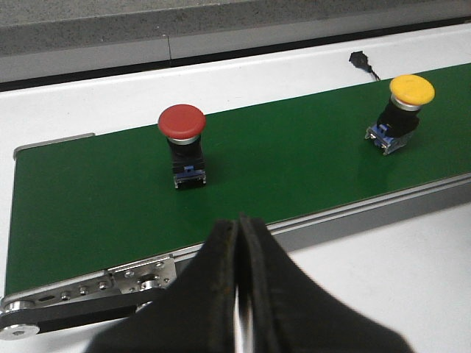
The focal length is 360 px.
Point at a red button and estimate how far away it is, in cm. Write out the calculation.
Position in the image: (182, 121)
Edges: (158, 122), (205, 122)
Size in the image = 205 - 158 = 47 px
Actual size ≈ 3.6 cm
Depth = focal length × actual size / size in the image = 360 × 3.6 / 47 = 27.6 cm
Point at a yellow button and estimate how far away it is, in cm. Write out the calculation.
Position in the image: (413, 90)
Edges: (391, 89), (434, 89)
Size in the image = 434 - 391 = 43 px
Actual size ≈ 3.5 cm
Depth = focal length × actual size / size in the image = 360 × 3.5 / 43 = 29.3 cm
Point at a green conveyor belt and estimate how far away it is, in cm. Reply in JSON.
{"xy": [98, 205], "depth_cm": 32.3}
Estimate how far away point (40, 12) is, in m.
0.466
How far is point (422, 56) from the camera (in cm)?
59.1
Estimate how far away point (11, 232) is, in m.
0.306
